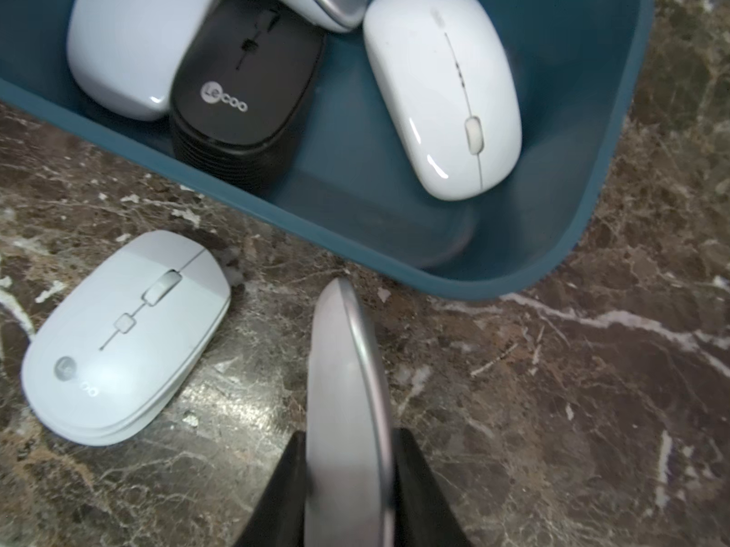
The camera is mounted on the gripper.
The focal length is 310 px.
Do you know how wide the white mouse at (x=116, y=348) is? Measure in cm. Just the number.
5.9
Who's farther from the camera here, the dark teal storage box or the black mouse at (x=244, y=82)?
dark teal storage box
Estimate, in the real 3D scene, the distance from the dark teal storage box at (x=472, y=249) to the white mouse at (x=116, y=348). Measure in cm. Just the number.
17.1
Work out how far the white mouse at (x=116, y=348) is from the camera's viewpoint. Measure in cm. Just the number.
12.8
